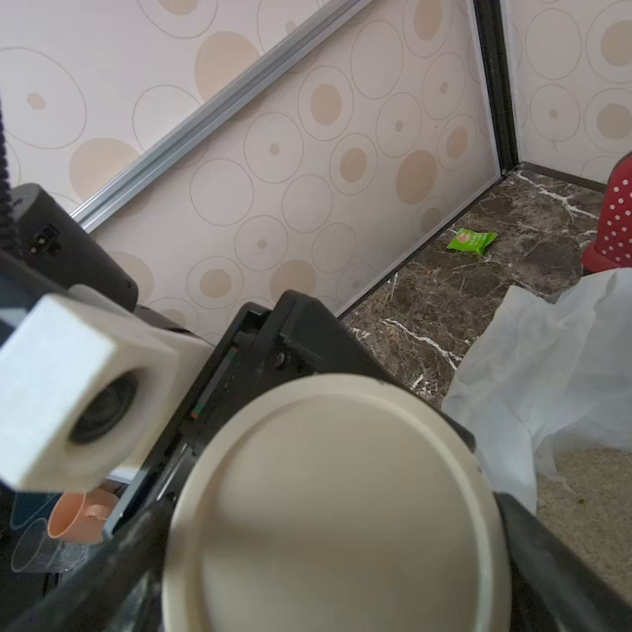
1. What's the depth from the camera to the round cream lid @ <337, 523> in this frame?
about 8.3 cm
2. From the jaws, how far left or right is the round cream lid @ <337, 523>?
right: 0.1 cm
